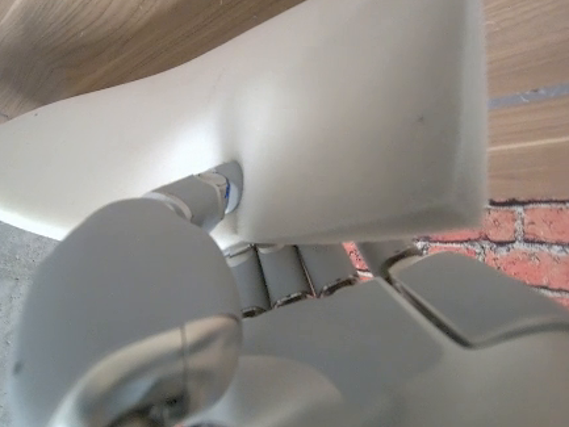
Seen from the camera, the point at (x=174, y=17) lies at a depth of 0.319 m.
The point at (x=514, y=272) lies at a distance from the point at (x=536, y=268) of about 0.029 m.
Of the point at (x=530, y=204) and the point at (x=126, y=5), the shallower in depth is the point at (x=126, y=5).
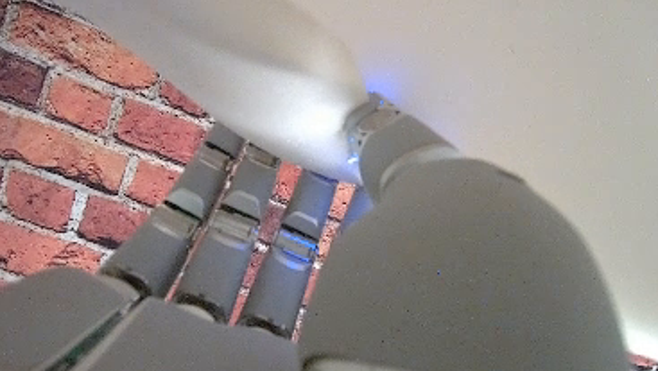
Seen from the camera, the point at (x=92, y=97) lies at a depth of 0.550 m.
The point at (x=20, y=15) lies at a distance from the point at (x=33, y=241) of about 0.283 m.
